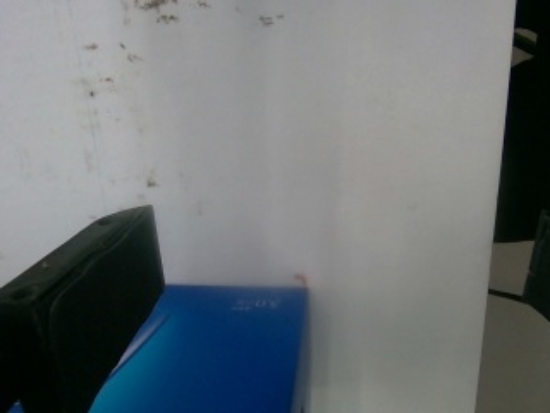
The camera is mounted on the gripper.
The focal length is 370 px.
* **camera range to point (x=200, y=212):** 293 mm
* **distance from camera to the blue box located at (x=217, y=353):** 219 mm
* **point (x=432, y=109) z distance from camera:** 250 mm
